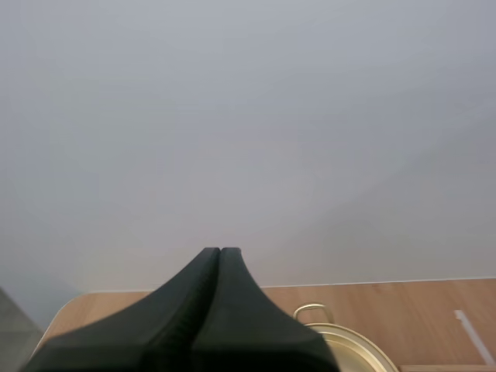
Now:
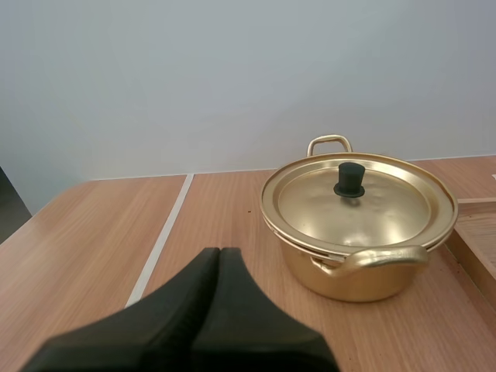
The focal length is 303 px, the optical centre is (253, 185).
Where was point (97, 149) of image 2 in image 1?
[97, 273]
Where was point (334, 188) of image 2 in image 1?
out of view
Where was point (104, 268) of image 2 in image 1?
out of view
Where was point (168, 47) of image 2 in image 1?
[165, 205]
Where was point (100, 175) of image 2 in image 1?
[101, 291]
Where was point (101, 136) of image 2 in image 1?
[102, 264]
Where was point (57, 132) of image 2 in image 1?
[59, 261]
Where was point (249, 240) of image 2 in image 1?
out of view
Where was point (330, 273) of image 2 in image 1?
out of view
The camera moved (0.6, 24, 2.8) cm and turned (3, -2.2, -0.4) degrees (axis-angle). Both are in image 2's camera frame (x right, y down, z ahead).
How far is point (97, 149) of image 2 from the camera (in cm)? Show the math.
Match in image 1: (97, 273)
Lens distortion: small
Without the rotation = (97, 273) rotated by (-3, 2.2, 0.4) degrees = (108, 288)
Parallax in y = 288 - 149 = 139 px
Pixels from centre = 288 - 185 = 103 px
Depth = (focal length * move down - pixels from centre * move ahead) / parallax = (303 * 24 - 103 * 2.8) / 139 = (7272 - 288.4) / 139 = 6983.6 / 139 = 50.2 cm
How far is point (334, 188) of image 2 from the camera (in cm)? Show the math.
Match in image 1: out of view, so can't triangulate
Estimated depth ≈ 28.0 cm
